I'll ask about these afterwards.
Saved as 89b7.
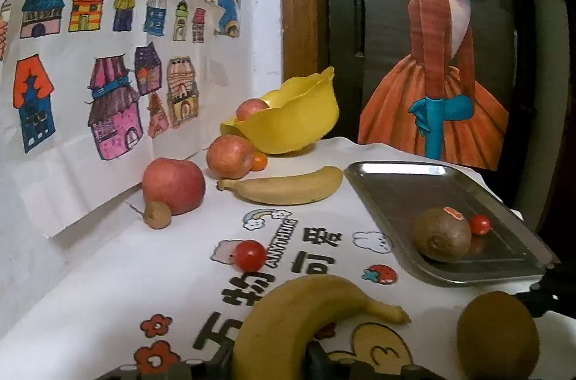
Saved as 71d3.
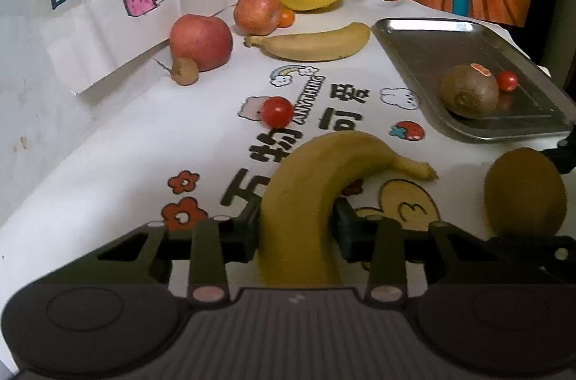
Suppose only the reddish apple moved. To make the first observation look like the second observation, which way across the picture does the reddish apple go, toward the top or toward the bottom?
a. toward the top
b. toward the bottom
a
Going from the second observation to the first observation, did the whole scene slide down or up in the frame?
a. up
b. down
b
